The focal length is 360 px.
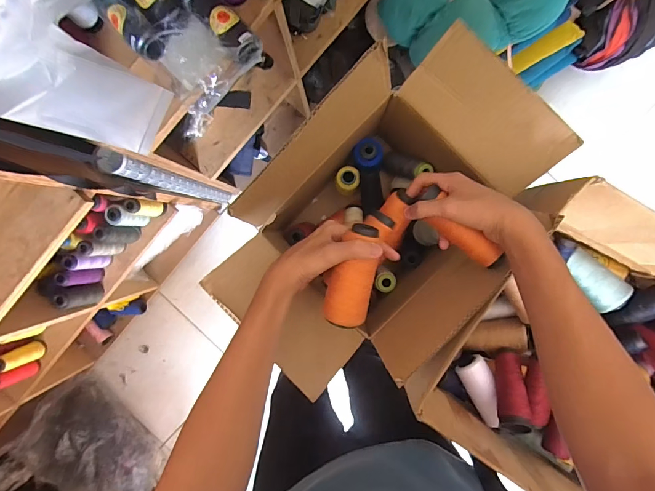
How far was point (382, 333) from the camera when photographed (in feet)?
1.642

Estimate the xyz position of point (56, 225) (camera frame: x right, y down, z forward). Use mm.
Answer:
(-436, -32, 577)

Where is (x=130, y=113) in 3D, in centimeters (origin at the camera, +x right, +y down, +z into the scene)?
(-18.9, -12.7, 34.4)

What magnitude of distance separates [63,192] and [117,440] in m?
0.932

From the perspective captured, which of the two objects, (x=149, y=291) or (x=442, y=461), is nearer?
(x=442, y=461)

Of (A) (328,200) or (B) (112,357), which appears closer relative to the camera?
(A) (328,200)

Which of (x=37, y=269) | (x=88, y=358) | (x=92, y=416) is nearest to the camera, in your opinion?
(x=37, y=269)

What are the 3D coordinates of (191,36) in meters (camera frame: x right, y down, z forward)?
(-0.201, -0.309, 0.529)

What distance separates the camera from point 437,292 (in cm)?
46.8

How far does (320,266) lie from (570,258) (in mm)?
459

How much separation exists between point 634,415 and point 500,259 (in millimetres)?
180

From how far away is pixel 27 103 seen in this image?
0.280 m

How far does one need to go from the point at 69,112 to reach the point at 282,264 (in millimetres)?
233

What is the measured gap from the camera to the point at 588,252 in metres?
0.593

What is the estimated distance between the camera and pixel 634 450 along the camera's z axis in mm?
252

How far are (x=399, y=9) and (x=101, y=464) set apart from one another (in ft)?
4.878

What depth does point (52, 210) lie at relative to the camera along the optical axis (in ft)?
1.867

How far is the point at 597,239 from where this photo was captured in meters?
0.551

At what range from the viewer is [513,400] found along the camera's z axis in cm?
52.0

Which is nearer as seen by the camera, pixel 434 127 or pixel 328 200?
pixel 434 127

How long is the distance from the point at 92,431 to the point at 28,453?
23.5cm

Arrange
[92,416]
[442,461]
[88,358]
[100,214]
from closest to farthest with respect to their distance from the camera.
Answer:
[442,461]
[100,214]
[92,416]
[88,358]

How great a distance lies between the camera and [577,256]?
1.940 feet
